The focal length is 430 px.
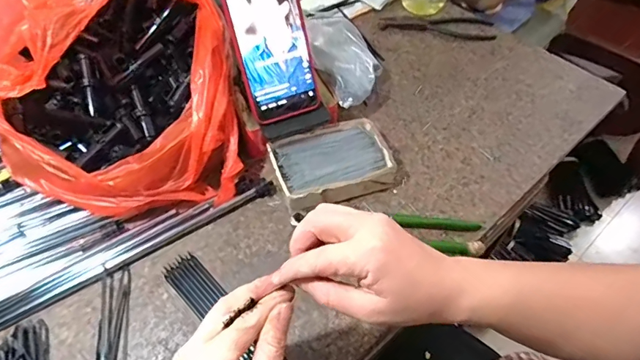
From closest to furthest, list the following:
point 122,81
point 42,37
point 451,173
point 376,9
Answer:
point 42,37
point 122,81
point 451,173
point 376,9

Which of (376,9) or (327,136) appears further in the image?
(376,9)

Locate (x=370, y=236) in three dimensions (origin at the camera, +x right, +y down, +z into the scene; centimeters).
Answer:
(3.1, 3.5, 27.0)

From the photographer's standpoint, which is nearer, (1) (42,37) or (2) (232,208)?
(1) (42,37)

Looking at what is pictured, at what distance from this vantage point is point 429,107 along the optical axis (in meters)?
0.596

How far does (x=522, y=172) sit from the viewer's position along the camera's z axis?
1.715 feet

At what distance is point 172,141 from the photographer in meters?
0.440

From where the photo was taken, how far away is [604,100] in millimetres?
603

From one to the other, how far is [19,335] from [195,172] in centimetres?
22.2

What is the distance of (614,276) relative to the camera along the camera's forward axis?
0.323 m

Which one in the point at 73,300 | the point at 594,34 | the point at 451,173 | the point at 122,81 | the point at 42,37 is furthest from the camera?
the point at 594,34

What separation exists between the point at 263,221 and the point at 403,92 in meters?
0.279

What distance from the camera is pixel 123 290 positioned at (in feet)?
1.405

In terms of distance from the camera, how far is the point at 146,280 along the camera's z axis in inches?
17.09

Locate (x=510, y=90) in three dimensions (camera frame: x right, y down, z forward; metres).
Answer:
(0.263, -0.123, 0.612)

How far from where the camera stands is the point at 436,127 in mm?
575

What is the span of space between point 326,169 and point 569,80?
1.311ft

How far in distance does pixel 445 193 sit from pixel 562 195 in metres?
1.046

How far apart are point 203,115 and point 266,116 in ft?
0.242

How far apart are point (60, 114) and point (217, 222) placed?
205mm

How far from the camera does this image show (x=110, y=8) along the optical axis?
0.505m

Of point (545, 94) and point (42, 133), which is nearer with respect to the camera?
point (42, 133)

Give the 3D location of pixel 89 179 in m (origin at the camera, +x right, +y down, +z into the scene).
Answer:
(-0.226, 0.000, 0.423)
